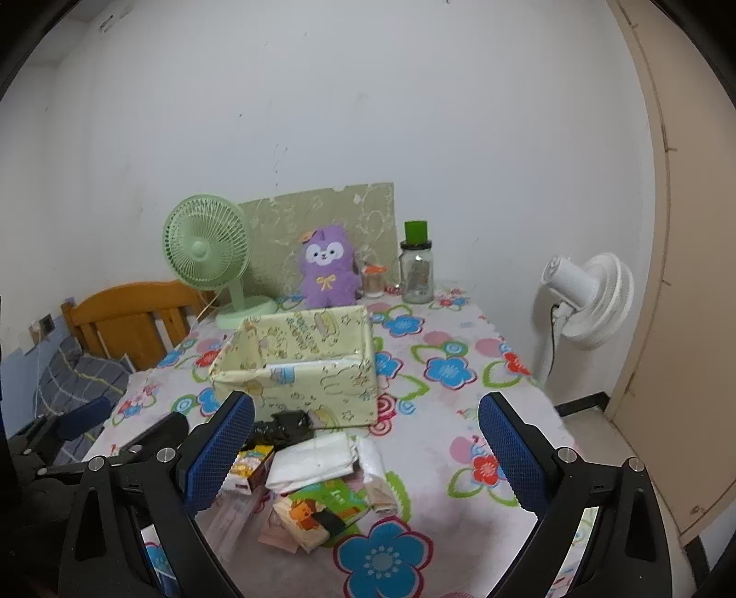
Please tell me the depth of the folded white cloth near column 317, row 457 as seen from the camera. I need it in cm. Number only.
24.5
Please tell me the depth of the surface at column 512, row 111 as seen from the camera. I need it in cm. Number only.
56.9
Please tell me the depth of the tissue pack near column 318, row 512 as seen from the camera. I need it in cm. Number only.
20.2
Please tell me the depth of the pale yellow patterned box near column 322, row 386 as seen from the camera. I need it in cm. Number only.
30.2
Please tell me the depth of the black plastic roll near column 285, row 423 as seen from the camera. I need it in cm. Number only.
28.5
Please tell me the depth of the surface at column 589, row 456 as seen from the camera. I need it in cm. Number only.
84.7
